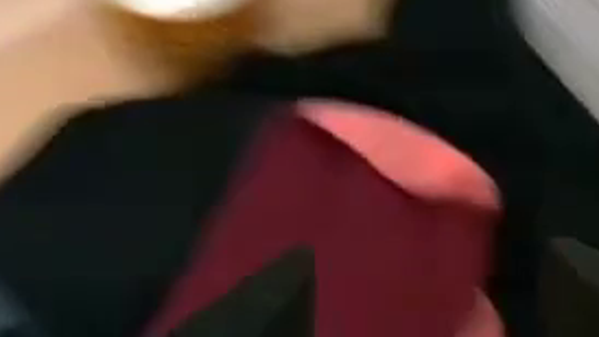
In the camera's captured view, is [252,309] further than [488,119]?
No

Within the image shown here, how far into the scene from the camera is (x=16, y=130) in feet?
0.846

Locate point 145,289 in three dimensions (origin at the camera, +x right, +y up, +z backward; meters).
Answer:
(-0.043, -0.034, -0.207)

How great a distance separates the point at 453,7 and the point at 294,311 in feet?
0.645

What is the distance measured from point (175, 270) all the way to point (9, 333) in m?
0.046

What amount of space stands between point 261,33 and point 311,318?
178 millimetres

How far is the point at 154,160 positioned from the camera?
0.743 ft

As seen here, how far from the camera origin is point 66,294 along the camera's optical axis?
0.669ft

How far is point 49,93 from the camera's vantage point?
0.862 ft

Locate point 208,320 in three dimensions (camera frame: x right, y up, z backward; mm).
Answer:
(-9, -16, -78)

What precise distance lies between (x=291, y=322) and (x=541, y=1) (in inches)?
7.35

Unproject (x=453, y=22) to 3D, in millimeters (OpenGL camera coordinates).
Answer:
(57, 53, -254)

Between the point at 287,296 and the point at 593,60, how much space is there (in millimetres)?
185

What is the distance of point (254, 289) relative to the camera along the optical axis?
0.086 meters

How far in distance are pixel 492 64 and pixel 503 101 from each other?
15 mm

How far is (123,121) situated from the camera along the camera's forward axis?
23.3 centimetres

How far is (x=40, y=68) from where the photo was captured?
266mm

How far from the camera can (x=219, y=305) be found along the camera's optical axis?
0.082 meters

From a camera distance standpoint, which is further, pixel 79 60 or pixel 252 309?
pixel 79 60

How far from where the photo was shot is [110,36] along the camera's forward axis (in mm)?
268
